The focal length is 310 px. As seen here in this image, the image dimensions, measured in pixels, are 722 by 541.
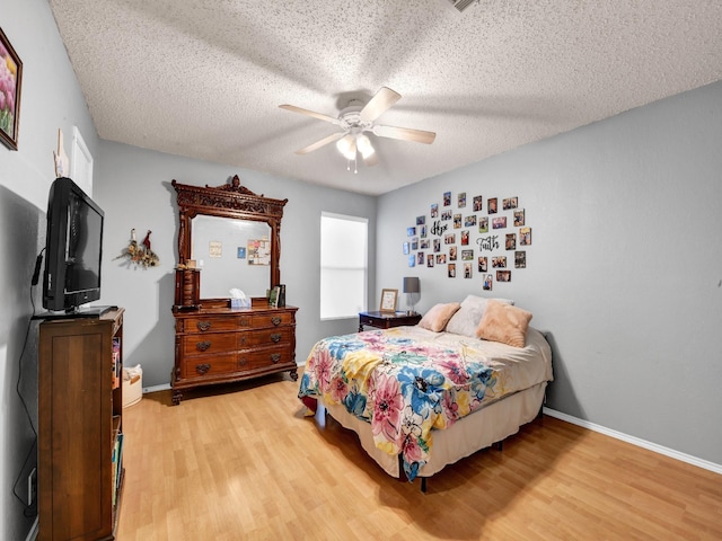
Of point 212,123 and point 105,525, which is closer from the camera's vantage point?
point 105,525

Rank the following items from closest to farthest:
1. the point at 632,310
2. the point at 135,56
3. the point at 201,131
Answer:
the point at 135,56 < the point at 632,310 < the point at 201,131

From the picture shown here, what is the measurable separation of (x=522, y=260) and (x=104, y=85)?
152 inches

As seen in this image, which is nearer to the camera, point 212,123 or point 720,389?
point 720,389

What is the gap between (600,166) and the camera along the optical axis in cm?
270

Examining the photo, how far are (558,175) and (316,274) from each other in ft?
10.4

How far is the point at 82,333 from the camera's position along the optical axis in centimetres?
137

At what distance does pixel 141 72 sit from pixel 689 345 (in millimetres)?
4297

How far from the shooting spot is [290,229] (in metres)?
4.34

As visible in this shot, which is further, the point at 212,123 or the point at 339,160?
the point at 339,160

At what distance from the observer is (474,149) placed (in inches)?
131

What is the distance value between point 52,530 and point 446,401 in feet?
6.37

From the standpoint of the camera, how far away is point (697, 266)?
7.26ft

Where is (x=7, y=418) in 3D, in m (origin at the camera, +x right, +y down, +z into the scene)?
(-1.44, 0.60, 1.26)

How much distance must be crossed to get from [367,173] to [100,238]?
294 centimetres

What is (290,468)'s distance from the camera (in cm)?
208

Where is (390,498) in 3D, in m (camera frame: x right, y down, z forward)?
(0.17, 1.33, 1.81)

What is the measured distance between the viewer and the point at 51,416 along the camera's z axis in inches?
51.8

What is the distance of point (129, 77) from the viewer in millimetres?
2166

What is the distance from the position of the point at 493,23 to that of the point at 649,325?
2440 mm

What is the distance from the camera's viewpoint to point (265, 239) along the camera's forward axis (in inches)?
161

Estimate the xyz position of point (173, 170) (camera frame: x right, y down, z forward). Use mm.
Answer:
(-2122, -1128, 3512)

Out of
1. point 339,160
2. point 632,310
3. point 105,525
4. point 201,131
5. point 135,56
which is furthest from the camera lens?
point 339,160
